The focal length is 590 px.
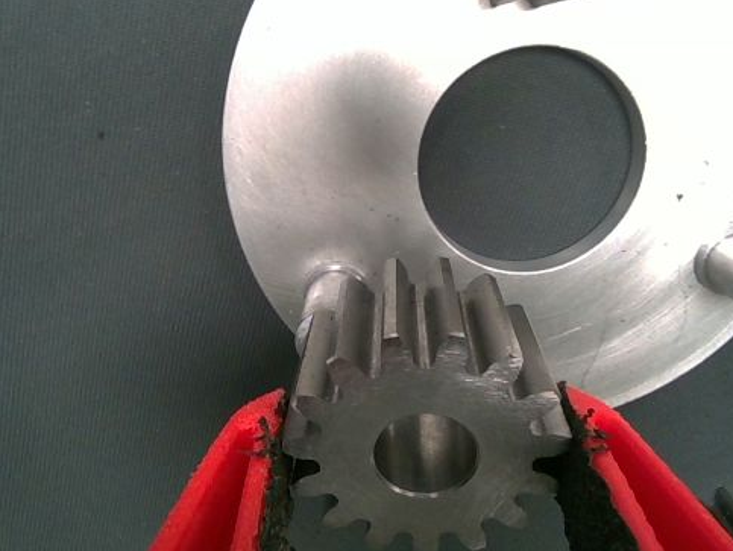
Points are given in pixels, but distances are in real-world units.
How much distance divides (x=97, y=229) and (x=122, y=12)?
51mm

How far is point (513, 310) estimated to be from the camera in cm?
10.0

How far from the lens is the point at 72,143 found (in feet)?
0.45

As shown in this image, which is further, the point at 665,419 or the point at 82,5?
the point at 665,419

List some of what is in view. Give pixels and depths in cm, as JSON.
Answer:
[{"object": "carrier disc", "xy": [319, 138], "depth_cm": 12.8}, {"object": "held gear", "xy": [425, 447], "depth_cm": 9.2}]

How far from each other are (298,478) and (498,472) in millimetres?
30

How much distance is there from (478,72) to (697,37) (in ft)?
0.15

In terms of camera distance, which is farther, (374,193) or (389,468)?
(374,193)

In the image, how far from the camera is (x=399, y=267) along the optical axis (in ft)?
0.33

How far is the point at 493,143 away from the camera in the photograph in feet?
0.44

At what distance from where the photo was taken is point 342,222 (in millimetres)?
135

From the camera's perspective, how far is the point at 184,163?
13.7cm

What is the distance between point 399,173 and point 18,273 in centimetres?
10.0

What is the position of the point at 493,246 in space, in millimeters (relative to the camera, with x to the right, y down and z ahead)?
(31, -7, 144)

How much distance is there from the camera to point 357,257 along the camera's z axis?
0.451 feet

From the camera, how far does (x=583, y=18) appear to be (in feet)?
0.39

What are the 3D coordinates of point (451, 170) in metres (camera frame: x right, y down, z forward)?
(0.020, -0.025, 0.137)
